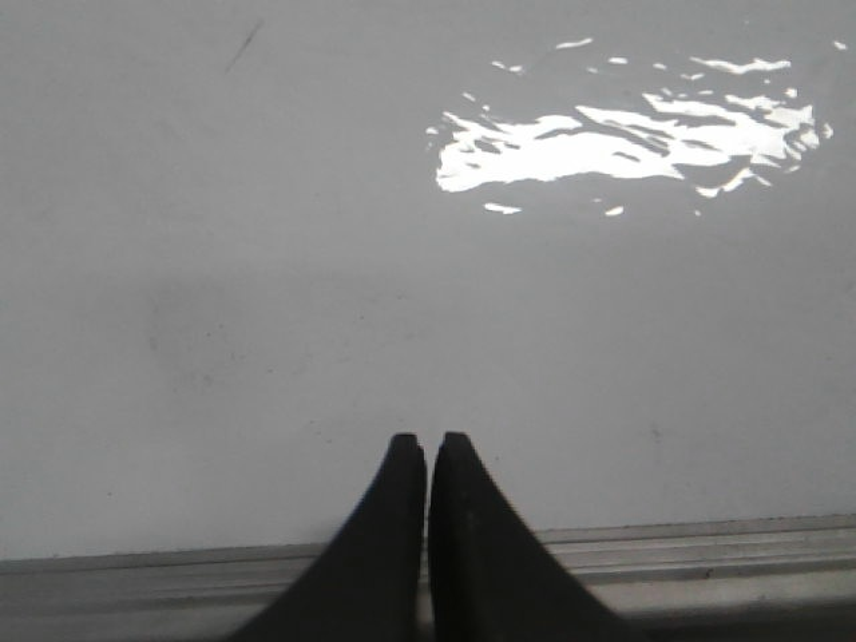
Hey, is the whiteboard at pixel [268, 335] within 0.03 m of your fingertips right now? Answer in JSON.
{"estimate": false}
